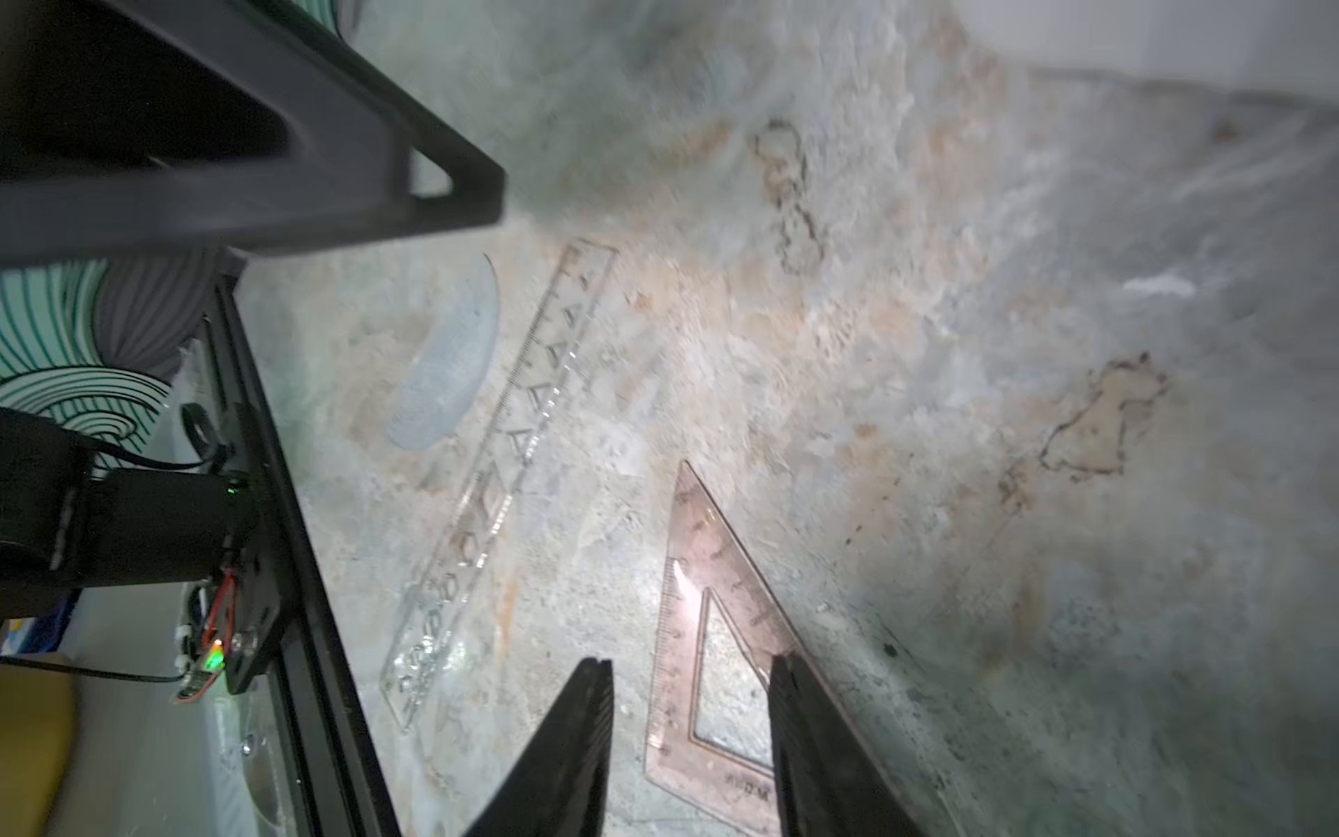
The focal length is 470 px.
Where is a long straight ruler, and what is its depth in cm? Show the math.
Pixel: (434, 602)
Edges: (389, 705), (597, 244)
Span in pixels = √((597 - 389)² + (705 - 244)²) = 506 px
Physical span ≈ 20.6 cm
Depth = focal length · physical span / span in pixels = 470 · 20.6 / 506 = 19.1 cm
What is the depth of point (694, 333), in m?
0.15
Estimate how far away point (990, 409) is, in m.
0.11
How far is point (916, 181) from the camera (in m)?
0.12
